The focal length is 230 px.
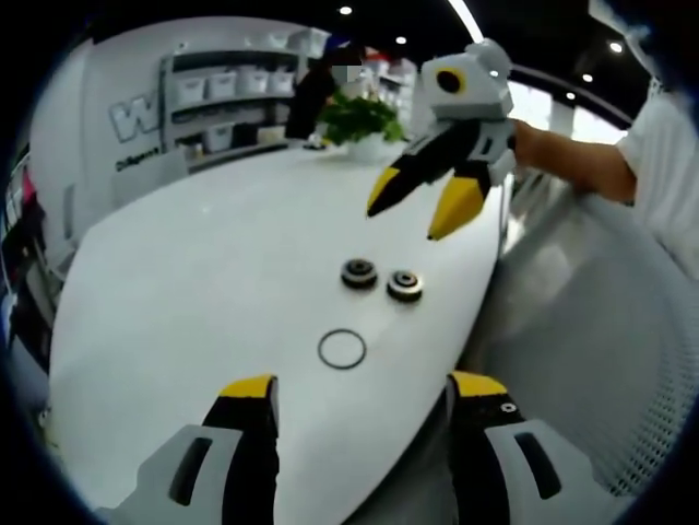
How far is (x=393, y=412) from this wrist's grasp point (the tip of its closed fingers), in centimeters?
7.4

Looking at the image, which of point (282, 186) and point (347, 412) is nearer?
point (347, 412)

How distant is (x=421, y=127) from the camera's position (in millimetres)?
4160

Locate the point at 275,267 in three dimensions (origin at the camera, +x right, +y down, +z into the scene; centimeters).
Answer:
(-11.0, -0.3, 30.1)

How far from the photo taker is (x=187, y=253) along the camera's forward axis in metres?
0.321

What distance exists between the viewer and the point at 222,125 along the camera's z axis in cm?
168.2

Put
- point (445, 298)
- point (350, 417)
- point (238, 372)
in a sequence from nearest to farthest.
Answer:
point (350, 417) < point (238, 372) < point (445, 298)

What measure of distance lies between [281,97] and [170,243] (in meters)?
2.515

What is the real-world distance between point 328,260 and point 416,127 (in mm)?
5069

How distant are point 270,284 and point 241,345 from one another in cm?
9.1

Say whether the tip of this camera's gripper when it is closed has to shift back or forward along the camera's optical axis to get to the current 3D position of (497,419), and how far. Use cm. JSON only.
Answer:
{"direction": "back", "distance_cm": 5.7}

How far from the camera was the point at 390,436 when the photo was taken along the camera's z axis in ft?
0.464

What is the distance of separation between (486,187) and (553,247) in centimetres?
20.4

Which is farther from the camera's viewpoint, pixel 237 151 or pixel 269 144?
pixel 269 144

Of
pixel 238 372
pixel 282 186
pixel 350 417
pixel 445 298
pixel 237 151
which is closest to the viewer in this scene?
pixel 350 417

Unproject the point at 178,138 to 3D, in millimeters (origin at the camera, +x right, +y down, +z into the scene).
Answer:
(-1863, -1367, 1597)

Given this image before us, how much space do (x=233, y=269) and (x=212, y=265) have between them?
0.139 ft

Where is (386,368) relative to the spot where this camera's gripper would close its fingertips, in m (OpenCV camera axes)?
(0.022, 0.029, 0.077)

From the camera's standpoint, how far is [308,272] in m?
0.294

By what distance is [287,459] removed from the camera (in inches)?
4.75

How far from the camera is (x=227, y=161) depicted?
2139 mm

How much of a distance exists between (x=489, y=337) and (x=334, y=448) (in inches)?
8.01

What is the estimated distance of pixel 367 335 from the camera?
22.1 cm

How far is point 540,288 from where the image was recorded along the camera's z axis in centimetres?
22.1

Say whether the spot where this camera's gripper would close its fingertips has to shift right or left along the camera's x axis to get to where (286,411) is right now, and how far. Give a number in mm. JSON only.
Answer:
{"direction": "left", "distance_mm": 59}

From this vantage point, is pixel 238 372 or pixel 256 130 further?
pixel 256 130

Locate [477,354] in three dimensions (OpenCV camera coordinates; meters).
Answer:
(0.130, 0.092, 0.214)
